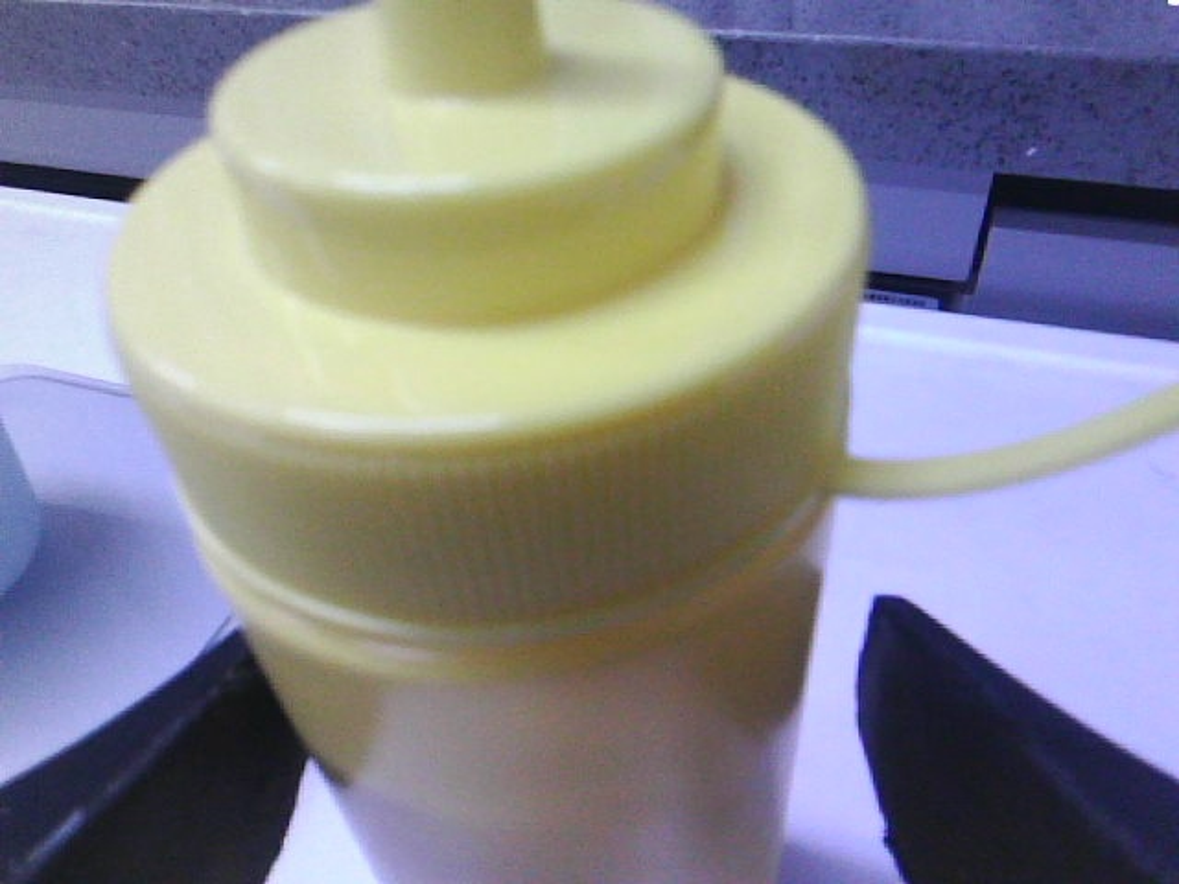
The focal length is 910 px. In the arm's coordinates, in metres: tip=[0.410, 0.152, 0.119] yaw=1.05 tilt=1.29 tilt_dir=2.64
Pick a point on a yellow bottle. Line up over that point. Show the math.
Yellow bottle: pixel (485, 304)
Going straight down, the gripper lands at: (606, 669)
Gap right in the picture ≈ -0.003 m
Gap up in the picture ≈ -0.023 m (measured parallel to the ground, though from here the point appears above the landing spot)
Picture right, in the arm's axes = (cos(yaw), sin(yaw)) = (cos(1.05), sin(1.05)) = (0.498, 0.867)
Picture up, in the arm's axes = (-sin(yaw), cos(yaw)) = (-0.867, 0.498)
Move = gap right × picture right + gap up × picture up = -0.003 × (0.498, 0.867) + (-0.023) × (-0.867, 0.498) = (0.018, -0.014) m
Goal = tip + move = (0.410, 0.152) + (0.018, -0.014) = (0.428, 0.138) m
Length of the move = √(0.018² + (-0.014)²) = 0.023 m
Lined up before the move (within 0.02 m)? 0.023 ≥ 0.02, so no
